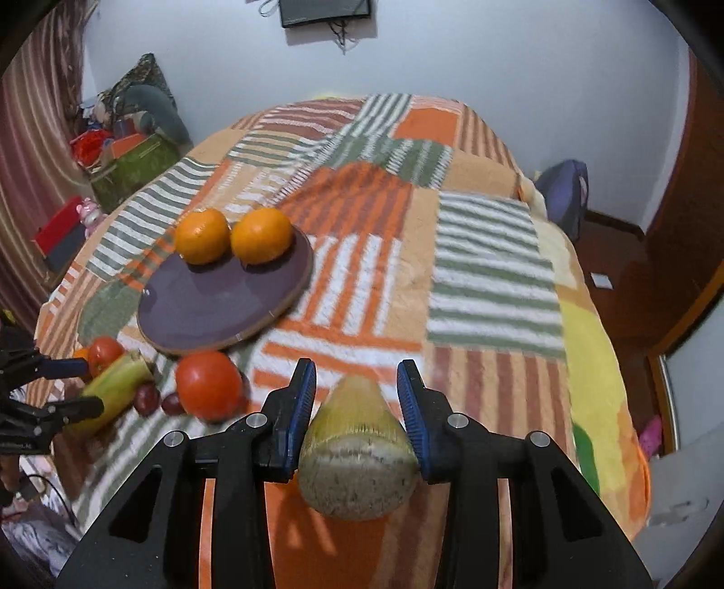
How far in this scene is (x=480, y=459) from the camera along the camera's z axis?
2.29 inches

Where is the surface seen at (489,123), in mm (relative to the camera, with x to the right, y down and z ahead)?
(641, -837, 1022)

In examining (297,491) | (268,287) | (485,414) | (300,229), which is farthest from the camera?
(300,229)

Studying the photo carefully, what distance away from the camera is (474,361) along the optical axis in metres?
0.183

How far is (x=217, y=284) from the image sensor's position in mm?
260

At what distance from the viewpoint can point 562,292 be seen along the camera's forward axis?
236mm

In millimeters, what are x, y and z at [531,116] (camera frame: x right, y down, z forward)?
(847, -879, 919)

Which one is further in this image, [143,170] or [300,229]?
[143,170]

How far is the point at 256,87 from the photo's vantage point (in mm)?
1028

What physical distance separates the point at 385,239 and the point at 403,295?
0.215ft

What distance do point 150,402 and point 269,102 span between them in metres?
1.445

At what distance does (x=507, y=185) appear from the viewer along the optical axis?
38.5cm

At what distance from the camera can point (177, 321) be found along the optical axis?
0.225 meters

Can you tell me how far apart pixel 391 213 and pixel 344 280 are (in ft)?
0.347

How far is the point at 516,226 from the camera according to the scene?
28.4 centimetres

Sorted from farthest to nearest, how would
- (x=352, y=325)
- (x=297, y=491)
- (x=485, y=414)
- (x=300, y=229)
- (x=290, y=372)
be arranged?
(x=300, y=229) > (x=352, y=325) > (x=290, y=372) > (x=485, y=414) > (x=297, y=491)

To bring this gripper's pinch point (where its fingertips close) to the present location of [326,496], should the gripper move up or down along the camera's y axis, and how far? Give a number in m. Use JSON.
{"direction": "down", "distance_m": 0.022}

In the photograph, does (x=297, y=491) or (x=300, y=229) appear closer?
(x=297, y=491)

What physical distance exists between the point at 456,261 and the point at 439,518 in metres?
0.205

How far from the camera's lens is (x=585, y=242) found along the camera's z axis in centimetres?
111.8

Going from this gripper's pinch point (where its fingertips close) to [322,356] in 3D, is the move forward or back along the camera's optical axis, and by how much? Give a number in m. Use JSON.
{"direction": "forward", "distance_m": 0.067}

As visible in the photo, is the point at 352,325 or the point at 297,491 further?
the point at 352,325

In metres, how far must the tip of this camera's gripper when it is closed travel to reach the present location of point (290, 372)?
0.075

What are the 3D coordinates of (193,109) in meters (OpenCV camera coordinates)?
(-0.905, -1.072, 1.105)

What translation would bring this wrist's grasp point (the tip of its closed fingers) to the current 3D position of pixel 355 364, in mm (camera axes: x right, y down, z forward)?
(0, 8, 62)

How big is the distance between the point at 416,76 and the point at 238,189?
3.504ft

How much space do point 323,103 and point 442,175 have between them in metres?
0.360
